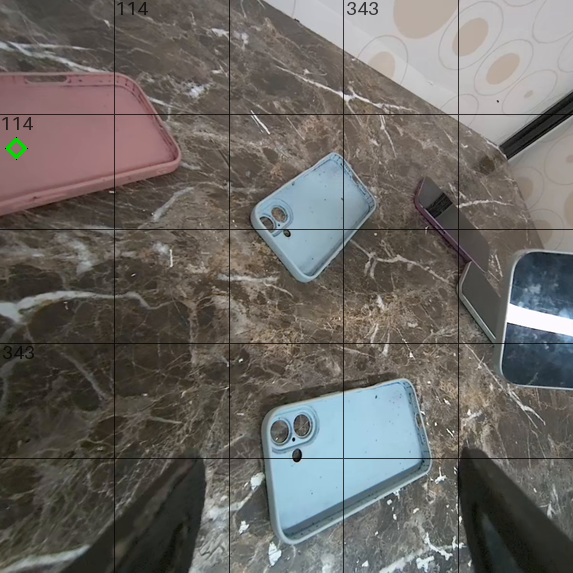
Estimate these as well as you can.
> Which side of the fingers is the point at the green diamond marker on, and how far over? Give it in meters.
Something like 0.178m left.
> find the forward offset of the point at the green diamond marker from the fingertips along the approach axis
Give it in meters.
Approximately 0.138m.
